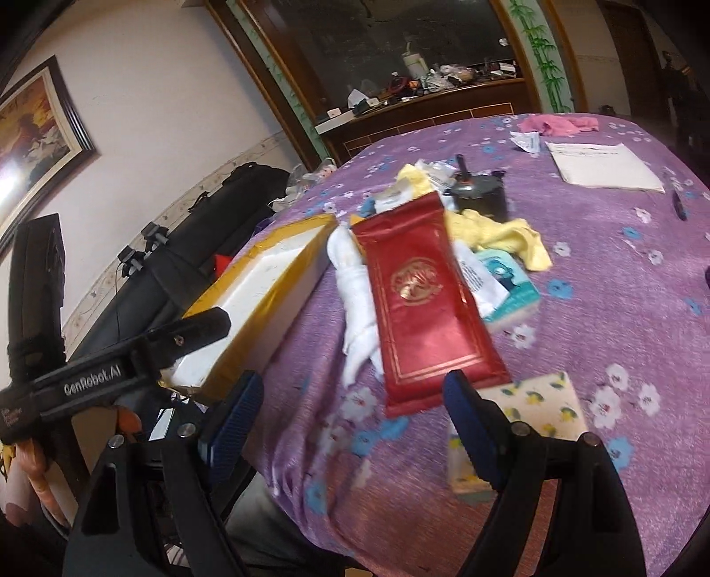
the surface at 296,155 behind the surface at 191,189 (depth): 56.3cm.
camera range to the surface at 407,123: 115.6cm.
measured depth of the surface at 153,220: 115.7cm.
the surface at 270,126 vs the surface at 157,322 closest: The surface at 157,322.
